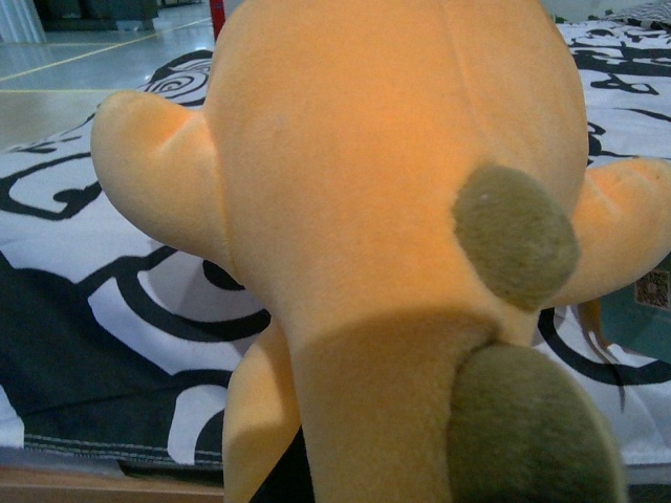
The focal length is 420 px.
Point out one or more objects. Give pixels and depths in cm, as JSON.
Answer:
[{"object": "plush toy", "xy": [388, 210], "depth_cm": 6.7}, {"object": "black-and-white duvet", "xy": [115, 315], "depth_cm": 18.1}]

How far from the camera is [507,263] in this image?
2.42 inches

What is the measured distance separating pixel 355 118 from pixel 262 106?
0.078ft

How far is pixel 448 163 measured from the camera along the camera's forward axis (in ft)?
0.234

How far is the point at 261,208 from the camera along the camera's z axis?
0.086m

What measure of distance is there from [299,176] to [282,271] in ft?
0.059

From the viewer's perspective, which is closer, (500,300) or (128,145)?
(500,300)

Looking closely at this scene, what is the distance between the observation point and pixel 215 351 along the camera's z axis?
0.564ft

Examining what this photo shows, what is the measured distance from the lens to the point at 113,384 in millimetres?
164

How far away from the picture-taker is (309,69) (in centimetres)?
8.3

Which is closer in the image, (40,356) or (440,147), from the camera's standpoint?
(440,147)

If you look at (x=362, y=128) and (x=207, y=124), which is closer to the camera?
(x=362, y=128)

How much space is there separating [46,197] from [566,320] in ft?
0.937

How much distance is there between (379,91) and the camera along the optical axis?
0.077m

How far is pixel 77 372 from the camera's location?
166 mm

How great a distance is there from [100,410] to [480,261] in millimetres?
157

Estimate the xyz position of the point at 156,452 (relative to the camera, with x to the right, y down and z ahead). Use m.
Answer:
(-0.065, 0.071, 0.149)

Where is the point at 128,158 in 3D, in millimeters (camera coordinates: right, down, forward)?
(-53, -25, 105)
